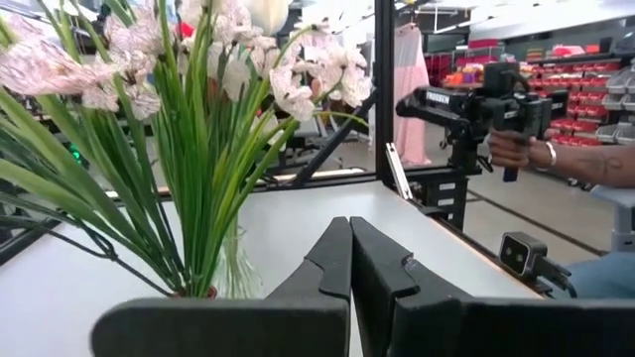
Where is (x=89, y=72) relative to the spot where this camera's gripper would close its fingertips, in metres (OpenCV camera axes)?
(-0.092, -0.058, 0.004)

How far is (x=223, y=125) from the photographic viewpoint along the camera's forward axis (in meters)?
0.191

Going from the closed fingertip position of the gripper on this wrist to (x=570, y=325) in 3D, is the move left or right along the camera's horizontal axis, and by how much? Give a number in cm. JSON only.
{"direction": "right", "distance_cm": 1.7}

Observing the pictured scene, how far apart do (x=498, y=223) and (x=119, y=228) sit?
9.530 feet

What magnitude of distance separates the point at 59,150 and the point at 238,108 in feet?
0.294

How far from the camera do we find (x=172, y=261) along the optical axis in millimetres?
190

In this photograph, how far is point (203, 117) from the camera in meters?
0.182

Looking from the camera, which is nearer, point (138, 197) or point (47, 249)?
point (138, 197)

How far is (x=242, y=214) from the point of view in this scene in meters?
0.664

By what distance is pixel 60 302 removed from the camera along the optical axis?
0.407 m

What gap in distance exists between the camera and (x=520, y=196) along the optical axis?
316.0 centimetres

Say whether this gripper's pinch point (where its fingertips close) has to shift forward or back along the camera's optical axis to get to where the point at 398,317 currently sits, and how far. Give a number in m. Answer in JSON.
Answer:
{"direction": "back", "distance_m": 0.049}

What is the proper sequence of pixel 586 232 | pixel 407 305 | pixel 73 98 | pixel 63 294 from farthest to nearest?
pixel 586 232
pixel 63 294
pixel 73 98
pixel 407 305

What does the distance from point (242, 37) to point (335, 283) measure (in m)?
0.155

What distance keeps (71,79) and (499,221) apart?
2998 mm

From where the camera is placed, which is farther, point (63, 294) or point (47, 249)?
point (47, 249)

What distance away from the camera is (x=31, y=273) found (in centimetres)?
47.6

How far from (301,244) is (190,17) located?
0.413 metres

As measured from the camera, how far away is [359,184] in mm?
822

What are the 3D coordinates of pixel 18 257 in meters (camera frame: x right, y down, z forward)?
(-0.497, 0.124, 0.524)

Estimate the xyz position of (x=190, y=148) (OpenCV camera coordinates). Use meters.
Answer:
(-0.074, -0.019, 0.181)

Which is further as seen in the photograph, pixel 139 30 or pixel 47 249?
pixel 47 249

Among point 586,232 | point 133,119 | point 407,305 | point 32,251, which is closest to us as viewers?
point 407,305

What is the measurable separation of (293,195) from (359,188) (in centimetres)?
16.3

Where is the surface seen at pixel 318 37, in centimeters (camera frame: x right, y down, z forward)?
(-0.1, -9.5, 21.1)

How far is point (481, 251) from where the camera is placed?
1.642ft

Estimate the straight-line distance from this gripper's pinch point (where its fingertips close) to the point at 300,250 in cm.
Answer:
41.8
